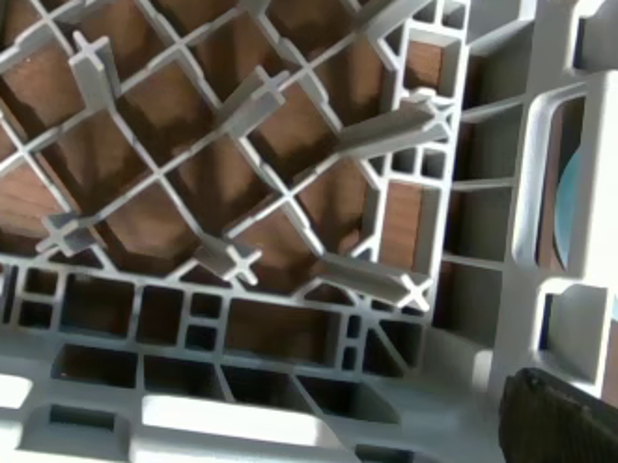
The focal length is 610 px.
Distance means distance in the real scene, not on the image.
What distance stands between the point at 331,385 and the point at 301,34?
0.153 meters

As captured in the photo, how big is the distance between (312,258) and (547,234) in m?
0.092

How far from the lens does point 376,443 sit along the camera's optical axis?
204 millimetres

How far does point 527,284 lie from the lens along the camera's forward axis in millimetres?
227

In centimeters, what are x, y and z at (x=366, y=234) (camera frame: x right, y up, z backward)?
(2.4, -0.1, -27.6)

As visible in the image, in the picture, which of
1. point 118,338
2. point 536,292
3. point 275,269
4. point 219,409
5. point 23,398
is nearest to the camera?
point 23,398

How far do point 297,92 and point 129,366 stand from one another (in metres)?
0.138

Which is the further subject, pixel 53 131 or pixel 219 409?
pixel 53 131

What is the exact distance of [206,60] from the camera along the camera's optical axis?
25.6cm

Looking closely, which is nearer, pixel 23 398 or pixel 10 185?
pixel 23 398

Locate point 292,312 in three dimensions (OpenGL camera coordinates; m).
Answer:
(-0.008, -0.035, -0.270)

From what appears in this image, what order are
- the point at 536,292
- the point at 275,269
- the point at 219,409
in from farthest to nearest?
the point at 275,269
the point at 536,292
the point at 219,409

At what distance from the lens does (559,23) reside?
8.92 inches

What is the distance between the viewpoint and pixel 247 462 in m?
0.172

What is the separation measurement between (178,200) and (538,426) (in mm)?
190

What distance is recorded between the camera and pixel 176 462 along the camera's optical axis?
16.6cm

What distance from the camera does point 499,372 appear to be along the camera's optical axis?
23.3 cm

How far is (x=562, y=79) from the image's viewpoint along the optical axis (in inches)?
8.75

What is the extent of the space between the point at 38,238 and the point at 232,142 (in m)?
0.093

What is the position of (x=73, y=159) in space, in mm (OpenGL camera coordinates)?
(-100, 30, -245)

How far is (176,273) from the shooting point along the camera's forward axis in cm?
24.9

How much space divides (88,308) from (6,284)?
35 mm

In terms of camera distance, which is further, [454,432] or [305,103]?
[305,103]
